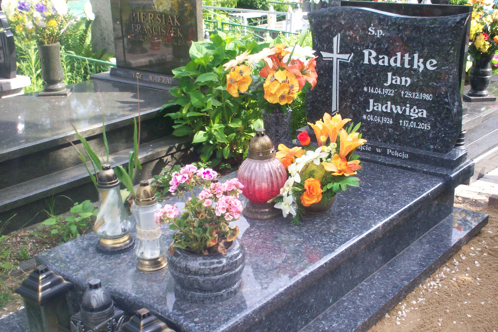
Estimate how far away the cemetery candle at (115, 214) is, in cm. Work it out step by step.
Endpoints: (106, 163), (115, 253)
True size ≈ 32.4 cm
Apparent size = √((115 - 106)² + (253 - 163)²) = 90 px
Focal length ≈ 640 px
Distance from the camera = focal length × true size / apparent size = 640 × 32.4 / 90 = 230.4 cm
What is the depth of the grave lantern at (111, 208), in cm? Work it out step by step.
Endpoints: (107, 163), (115, 253)
True size ≈ 32.3 cm
Apparent size = √((115 - 107)² + (253 - 163)²) = 90 px
Distance from the camera = focal length × true size / apparent size = 640 × 32.3 / 90 = 229.7 cm
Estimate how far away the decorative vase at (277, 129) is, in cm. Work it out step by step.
Endpoints: (276, 111), (276, 149)
True size ≈ 18.7 cm
Apparent size = 149 - 111 = 38 px
Distance from the camera = focal length × true size / apparent size = 640 × 18.7 / 38 = 314.9 cm
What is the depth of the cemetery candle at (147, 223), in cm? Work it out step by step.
Endpoints: (144, 180), (152, 271)
True size ≈ 30.8 cm
Apparent size = √((152 - 144)² + (271 - 180)²) = 91 px
Distance from the camera = focal length × true size / apparent size = 640 × 30.8 / 91 = 216.6 cm
